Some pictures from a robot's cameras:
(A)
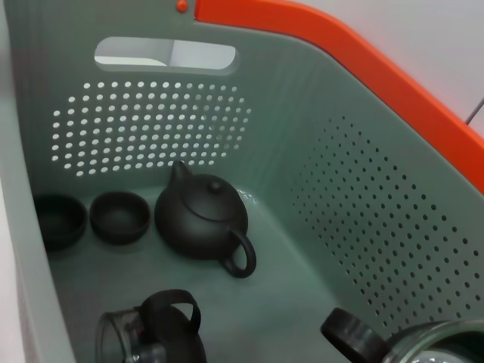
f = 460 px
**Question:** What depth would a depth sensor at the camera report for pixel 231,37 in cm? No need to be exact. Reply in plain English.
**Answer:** The camera sees pixel 231,37 at a depth of 35 centimeters.

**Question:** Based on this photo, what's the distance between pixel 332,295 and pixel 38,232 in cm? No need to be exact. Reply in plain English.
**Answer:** Between pixel 332,295 and pixel 38,232, the distance is 29 centimeters.

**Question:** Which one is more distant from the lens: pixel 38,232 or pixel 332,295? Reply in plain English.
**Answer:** Measured from the camera, the farther of pixel 38,232 and pixel 332,295 is pixel 332,295.

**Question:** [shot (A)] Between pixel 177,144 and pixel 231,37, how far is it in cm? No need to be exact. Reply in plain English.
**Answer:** The straight-line distance between pixel 231,37 and pixel 177,144 is 11 centimeters.

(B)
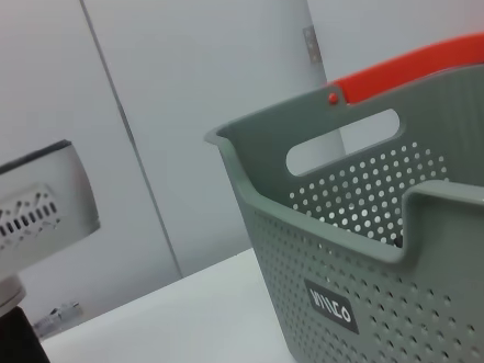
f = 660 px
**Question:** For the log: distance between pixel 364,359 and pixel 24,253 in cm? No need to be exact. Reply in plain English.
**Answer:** Measured point to point, pixel 364,359 and pixel 24,253 are 19 centimeters apart.

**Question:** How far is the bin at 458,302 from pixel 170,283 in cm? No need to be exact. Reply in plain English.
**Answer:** Measured point to point, the bin at 458,302 and pixel 170,283 are 59 centimeters apart.

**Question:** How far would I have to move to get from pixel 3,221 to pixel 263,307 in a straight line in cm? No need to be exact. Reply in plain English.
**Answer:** Pixel 3,221 and pixel 263,307 are 37 centimeters apart.

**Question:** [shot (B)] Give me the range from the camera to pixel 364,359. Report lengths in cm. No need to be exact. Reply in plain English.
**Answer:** Seen from the camera, pixel 364,359 lies at a depth of 36 centimeters.

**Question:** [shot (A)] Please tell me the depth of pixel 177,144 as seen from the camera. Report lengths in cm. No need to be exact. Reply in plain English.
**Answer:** The camera depth at pixel 177,144 is 41 centimeters.

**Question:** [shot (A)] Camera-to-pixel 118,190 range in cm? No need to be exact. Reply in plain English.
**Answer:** The distance between the camera and pixel 118,190 comes out to 41 centimeters.

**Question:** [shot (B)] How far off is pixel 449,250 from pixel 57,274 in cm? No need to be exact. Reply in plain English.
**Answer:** The vector from pixel 57,274 to pixel 449,250 has a length of 60 centimeters.

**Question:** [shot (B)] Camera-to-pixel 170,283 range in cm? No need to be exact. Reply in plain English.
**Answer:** Relative to the camera, pixel 170,283 sits at a depth of 82 centimeters.

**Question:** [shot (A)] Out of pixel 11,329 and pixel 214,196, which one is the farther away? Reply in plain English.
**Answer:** Of pixel 11,329 and pixel 214,196, the camera is farther from pixel 214,196.

